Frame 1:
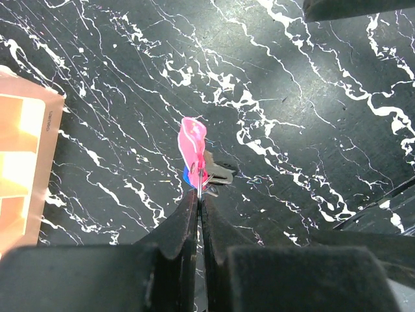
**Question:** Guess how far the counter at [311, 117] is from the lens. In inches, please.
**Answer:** 13.1

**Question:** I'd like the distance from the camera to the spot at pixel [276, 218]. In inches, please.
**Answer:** 15.7

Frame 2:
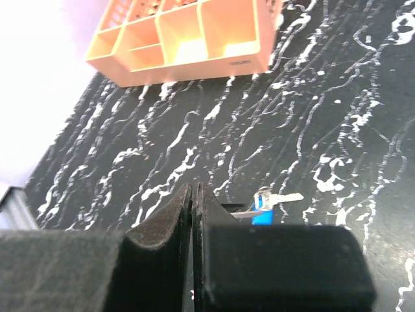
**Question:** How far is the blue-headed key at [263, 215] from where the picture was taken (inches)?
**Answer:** 11.4

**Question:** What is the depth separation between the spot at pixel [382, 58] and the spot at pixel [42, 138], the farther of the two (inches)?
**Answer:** 12.4

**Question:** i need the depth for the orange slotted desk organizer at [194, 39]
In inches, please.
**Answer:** 16.8

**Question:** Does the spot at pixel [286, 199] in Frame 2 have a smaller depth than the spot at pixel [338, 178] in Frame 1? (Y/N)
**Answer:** Y

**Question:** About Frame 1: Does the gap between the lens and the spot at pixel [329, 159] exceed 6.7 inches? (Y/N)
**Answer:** Y

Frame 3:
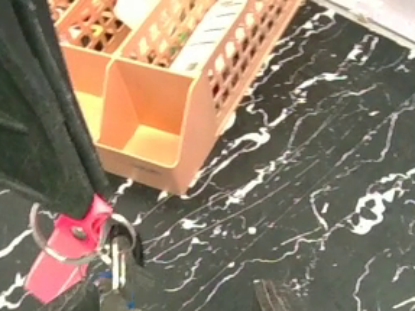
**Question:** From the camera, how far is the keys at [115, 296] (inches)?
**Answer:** 7.6

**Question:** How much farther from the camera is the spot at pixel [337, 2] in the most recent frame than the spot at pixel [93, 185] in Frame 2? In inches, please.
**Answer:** 6.9

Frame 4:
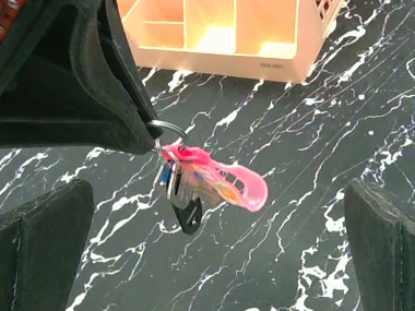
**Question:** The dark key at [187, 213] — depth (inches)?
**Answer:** 9.5

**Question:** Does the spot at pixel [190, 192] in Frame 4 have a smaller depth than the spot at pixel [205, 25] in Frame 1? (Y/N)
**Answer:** Y

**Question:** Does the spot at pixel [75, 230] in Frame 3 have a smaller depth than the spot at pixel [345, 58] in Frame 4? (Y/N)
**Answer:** Y

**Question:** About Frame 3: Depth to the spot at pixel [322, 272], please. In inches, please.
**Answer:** 17.5

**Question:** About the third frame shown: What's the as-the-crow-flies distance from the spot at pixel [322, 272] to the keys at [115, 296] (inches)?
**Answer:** 11.2

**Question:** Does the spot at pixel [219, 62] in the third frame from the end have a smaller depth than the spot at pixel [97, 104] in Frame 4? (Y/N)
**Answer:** N

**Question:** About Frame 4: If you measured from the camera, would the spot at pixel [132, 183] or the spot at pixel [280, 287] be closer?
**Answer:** spot at pixel [280, 287]

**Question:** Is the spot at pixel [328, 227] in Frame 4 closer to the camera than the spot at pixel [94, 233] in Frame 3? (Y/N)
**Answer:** N

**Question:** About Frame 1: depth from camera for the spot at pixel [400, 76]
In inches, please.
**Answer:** 11.9

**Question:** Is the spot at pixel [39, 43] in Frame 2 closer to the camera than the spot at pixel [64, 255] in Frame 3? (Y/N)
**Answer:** N

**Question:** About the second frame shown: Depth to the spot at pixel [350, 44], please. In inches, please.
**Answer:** 12.5

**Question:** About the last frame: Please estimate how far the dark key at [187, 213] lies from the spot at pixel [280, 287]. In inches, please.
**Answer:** 6.8

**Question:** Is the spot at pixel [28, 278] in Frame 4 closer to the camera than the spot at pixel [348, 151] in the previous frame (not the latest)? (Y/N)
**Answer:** Y

